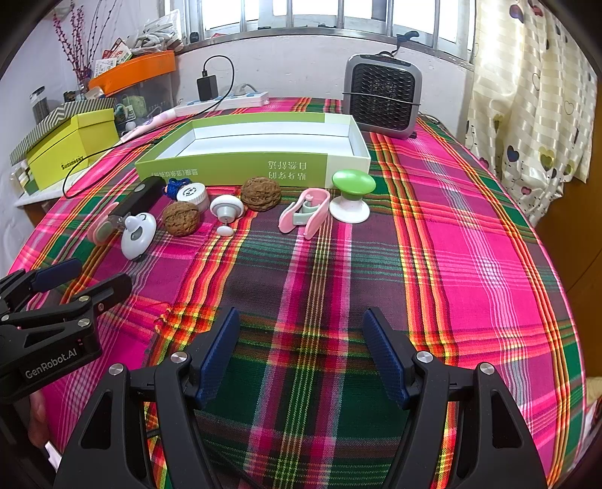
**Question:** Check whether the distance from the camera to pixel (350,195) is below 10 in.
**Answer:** Yep.

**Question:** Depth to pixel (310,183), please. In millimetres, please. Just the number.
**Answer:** 201

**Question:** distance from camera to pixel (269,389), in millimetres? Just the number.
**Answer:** 97

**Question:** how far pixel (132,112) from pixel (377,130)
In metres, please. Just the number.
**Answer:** 0.646

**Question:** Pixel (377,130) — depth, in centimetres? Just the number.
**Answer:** 30.6

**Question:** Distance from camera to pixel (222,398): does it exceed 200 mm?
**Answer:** Nope.

